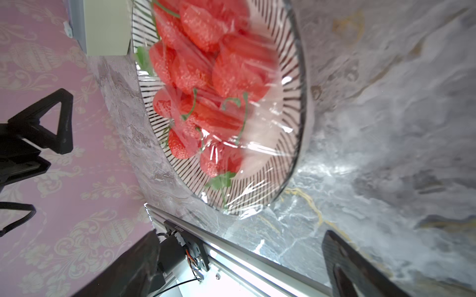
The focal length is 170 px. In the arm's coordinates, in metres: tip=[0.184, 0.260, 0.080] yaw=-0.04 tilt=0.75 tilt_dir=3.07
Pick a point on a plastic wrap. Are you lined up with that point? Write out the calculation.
Plastic wrap: pixel (225, 105)
Spot straight below the gripper: (297, 181)
Gap right in the picture ≈ -0.045 m
Gap up in the picture ≈ 0.059 m
Picture right, in the arm's axes = (cos(yaw), sin(yaw)) = (cos(-0.04), sin(-0.04)) = (0.999, -0.040)
Picture up, in the arm's axes = (-sin(yaw), cos(yaw)) = (0.040, 0.999)
Move = gap right × picture right + gap up × picture up = -0.045 × (0.999, -0.040) + 0.059 × (0.040, 0.999) = (-0.043, 0.061) m
Target = tip + move = (0.184, 0.260) + (-0.043, 0.061) = (0.141, 0.321) m
Length of the move = √((-0.043)² + 0.061²) = 0.075 m
Lined up (within 0.02 m)? 0.075 ≥ 0.02, so no
